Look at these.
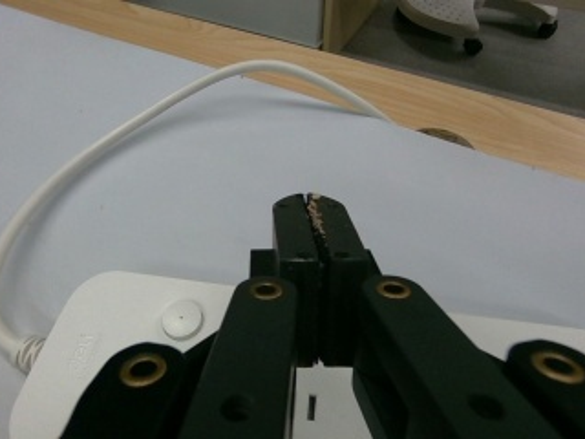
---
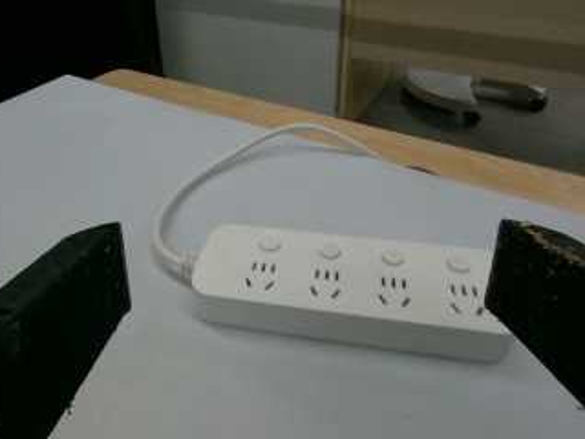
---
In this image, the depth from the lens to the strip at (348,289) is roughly 252 mm.
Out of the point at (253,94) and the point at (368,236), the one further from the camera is the point at (253,94).
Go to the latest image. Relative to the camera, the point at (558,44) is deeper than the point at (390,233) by 866 mm.
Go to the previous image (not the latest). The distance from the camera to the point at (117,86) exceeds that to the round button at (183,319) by 153 mm.
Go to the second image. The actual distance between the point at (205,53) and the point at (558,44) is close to 1289 mm.
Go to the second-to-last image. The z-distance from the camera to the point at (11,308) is 178 mm.
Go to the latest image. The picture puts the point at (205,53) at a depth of 1718 mm.
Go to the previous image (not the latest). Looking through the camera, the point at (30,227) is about 207 mm away.
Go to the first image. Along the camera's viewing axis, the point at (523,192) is 226 mm out.
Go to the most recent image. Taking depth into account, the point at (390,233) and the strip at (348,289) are 103 mm apart.
